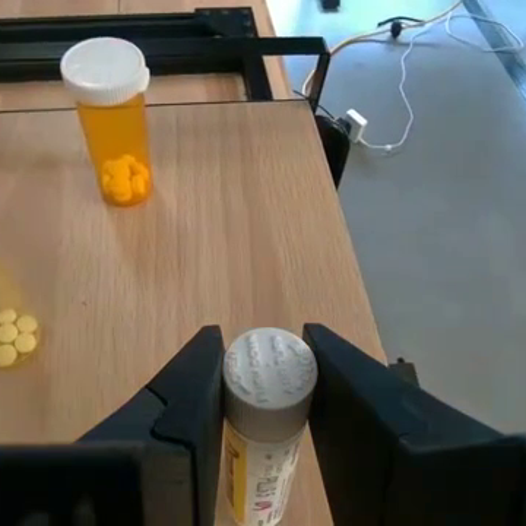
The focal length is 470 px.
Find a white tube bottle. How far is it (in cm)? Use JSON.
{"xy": [268, 370], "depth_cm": 8.6}
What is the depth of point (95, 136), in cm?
16.6
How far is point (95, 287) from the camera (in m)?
0.177
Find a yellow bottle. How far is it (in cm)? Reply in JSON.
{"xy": [103, 66], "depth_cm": 14.7}
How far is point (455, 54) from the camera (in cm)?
189.7
